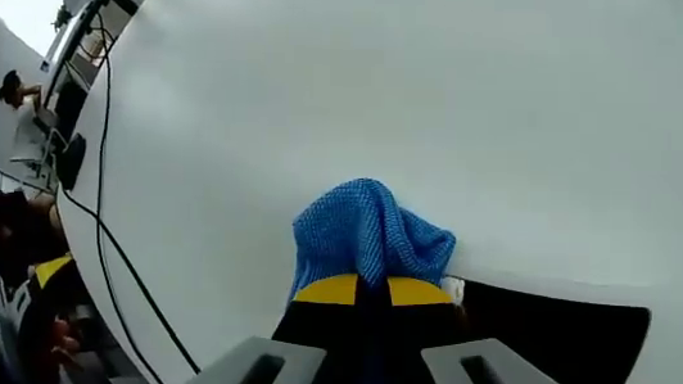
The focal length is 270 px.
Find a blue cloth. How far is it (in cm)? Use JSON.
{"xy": [356, 230], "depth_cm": 11.1}
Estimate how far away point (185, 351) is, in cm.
13.4
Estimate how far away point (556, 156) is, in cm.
12.8
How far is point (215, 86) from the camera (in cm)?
20.1
